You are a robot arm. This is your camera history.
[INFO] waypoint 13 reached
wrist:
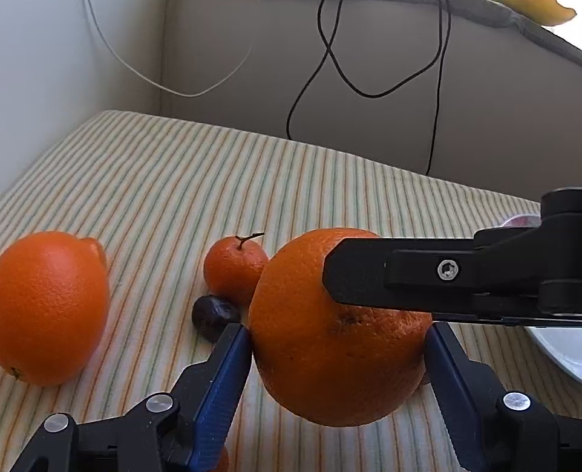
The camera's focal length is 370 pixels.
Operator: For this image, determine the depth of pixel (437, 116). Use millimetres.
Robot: 494 millimetres.
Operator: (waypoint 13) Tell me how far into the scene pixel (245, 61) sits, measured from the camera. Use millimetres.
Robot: 470 millimetres.
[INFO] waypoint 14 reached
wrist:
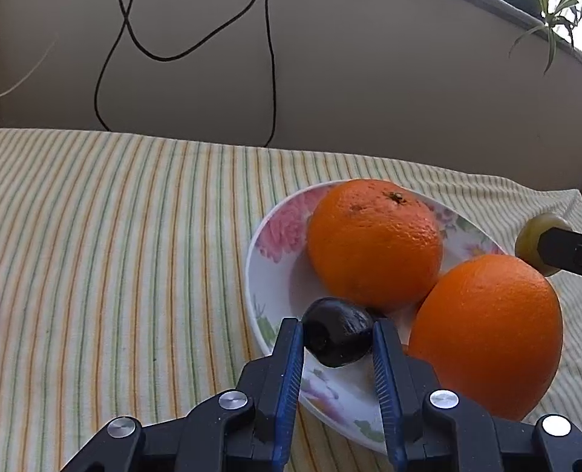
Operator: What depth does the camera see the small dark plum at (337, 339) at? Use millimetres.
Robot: 112 millimetres.
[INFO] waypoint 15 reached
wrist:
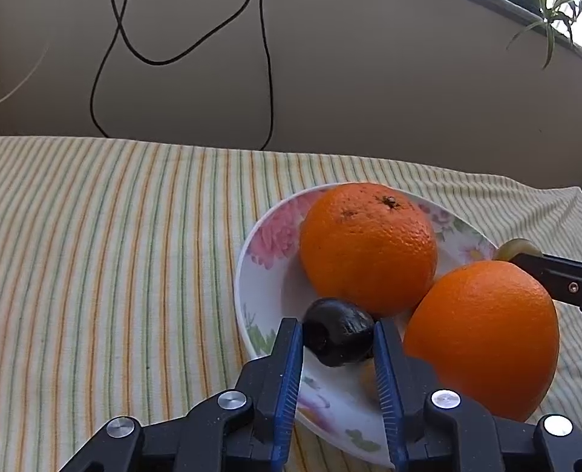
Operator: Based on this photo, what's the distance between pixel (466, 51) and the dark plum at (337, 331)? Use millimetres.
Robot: 491 millimetres.
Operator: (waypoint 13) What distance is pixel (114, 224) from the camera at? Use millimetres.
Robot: 234 millimetres.
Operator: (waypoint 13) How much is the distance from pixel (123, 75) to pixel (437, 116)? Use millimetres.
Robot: 431 millimetres.
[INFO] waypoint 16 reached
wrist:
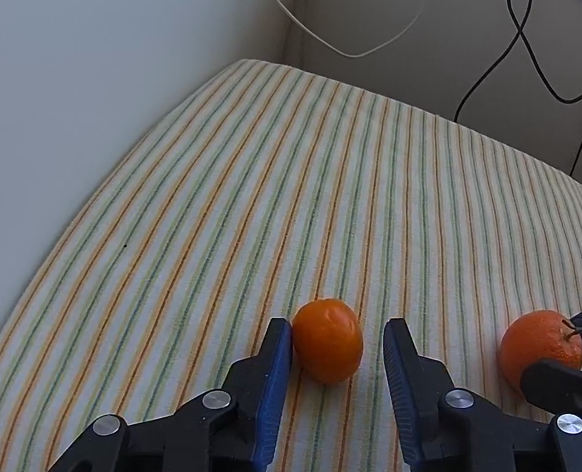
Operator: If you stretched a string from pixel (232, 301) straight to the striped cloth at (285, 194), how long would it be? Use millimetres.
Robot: 60 millimetres.
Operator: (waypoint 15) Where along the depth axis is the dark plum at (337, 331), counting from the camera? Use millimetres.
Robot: 111 millimetres.
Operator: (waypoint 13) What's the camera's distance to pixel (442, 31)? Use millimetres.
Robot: 399 millimetres.
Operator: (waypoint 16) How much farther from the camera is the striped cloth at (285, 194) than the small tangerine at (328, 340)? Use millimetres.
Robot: 60 millimetres.
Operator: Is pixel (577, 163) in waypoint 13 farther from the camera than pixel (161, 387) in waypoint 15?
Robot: Yes.
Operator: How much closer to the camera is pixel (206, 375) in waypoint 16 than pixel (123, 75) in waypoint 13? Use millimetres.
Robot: 276 millimetres.
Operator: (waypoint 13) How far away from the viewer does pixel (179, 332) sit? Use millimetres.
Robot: 187 millimetres.
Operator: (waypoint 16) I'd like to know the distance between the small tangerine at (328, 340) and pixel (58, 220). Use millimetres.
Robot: 123 millimetres.
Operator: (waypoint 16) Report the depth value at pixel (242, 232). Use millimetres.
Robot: 153 millimetres.
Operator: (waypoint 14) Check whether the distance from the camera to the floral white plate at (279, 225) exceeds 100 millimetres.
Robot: Yes.
